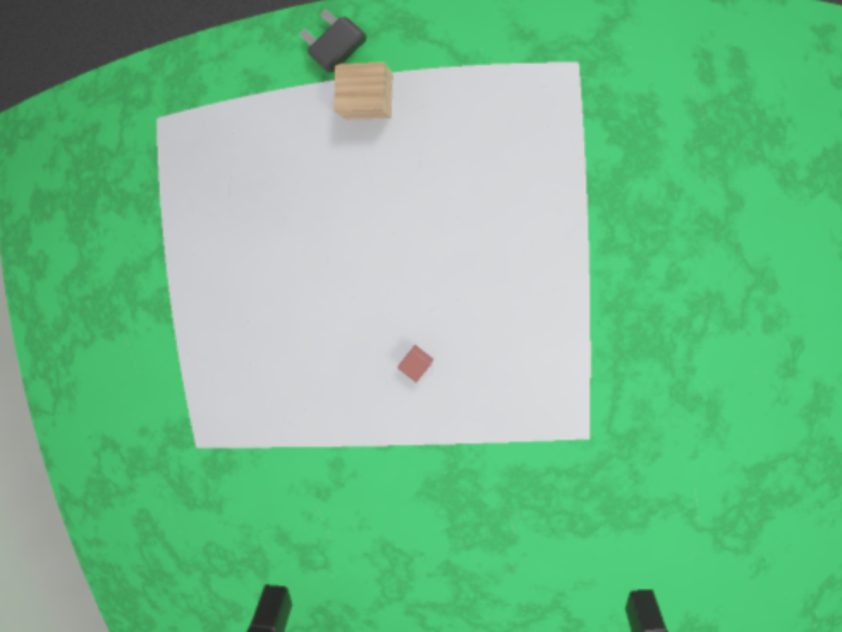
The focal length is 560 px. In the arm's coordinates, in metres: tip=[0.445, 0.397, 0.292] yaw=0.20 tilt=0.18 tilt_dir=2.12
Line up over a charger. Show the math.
Charger: at (334, 42)
Where the gripper would land: (485, 355)
Gap right in the picture ≈ -0.114 m
Gap up in the picture ≈ 0.241 m
Picture right, in the arm's axes = (cos(yaw), sin(yaw)) = (cos(0.20), sin(0.20)) = (0.980, 0.199)
Picture up, in the arm's axes = (-sin(yaw), cos(yaw)) = (-0.199, 0.980)
Move = gap right · picture right + gap up · picture up = -0.114 · (0.980, 0.199) + 0.241 · (-0.199, 0.980) = (-0.160, 0.213) m
Goal = tip + move = (0.445, 0.397) + (-0.160, 0.213) = (0.285, 0.610) m
Distance to move = √((-0.160)² + 0.213²) = 0.266 m
Lined up before the move (within 0.02 m)? 0.266 ≥ 0.02, so no
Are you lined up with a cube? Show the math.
Cube: at (414, 363)
Where the gripper would land: (485, 355)
Gap right in the picture ≈ -0.052 m
Gap up in the picture ≈ -0.003 m
Picture right, in the arm's axes = (cos(yaw), sin(yaw)) = (cos(0.20), sin(0.20)) = (0.980, 0.199)
Picture up, in the arm's axes = (-sin(yaw), cos(yaw)) = (-0.199, 0.980)
Move = gap right · picture right + gap up · picture up = -0.052 · (0.980, 0.199) + (-0.003) · (-0.199, 0.980) = (-0.050, -0.013) m
Goal = tip + move = (0.445, 0.397) + (-0.050, -0.013) = (0.395, 0.384) m
Distance to move = √((-0.050)² + (-0.013)²) = 0.052 m
Lined up (within 0.02 m)? 0.052 ≥ 0.02, so no
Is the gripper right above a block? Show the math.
Block: at (363, 91)
Where the gripper would land: (485, 355)
Gap right in the picture ≈ -0.086 m
Gap up in the picture ≈ 0.194 m
Picture right, in the arm's axes = (cos(yaw), sin(yaw)) = (cos(0.20), sin(0.20)) = (0.980, 0.199)
Picture up, in the arm's axes = (-sin(yaw), cos(yaw)) = (-0.199, 0.980)
Move = gap right · picture right + gap up · picture up = -0.086 · (0.980, 0.199) + 0.194 · (-0.199, 0.980) = (-0.123, 0.173) m
Goal = tip + move = (0.445, 0.397) + (-0.123, 0.173) = (0.322, 0.570) m
Distance to move = √((-0.123)² + 0.173²) = 0.212 m
Lined up (within 0.02 m)? 0.212 ≥ 0.02, so no
